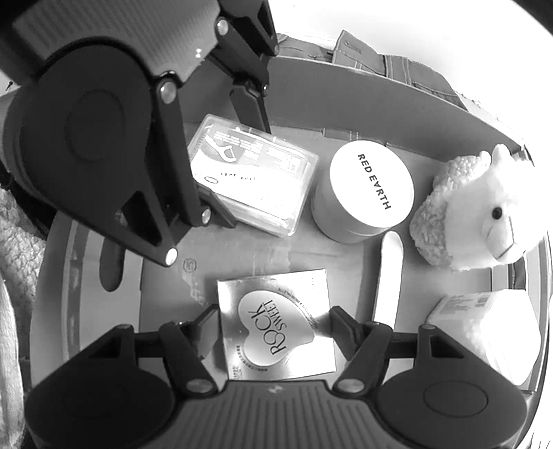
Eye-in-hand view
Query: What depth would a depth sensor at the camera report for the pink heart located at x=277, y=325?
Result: roughly 134 mm
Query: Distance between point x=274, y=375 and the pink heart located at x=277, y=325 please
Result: roughly 28 mm
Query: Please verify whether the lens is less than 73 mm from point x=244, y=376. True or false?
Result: false
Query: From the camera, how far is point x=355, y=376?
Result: roughly 60 mm
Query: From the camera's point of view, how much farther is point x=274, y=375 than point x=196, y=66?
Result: roughly 63 mm
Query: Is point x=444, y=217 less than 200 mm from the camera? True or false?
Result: true
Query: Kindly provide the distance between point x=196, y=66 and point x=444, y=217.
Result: roughly 158 mm
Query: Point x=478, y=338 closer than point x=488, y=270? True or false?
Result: true
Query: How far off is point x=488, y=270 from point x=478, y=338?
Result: roughly 109 mm
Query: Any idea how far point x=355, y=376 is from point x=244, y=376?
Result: roughly 87 mm
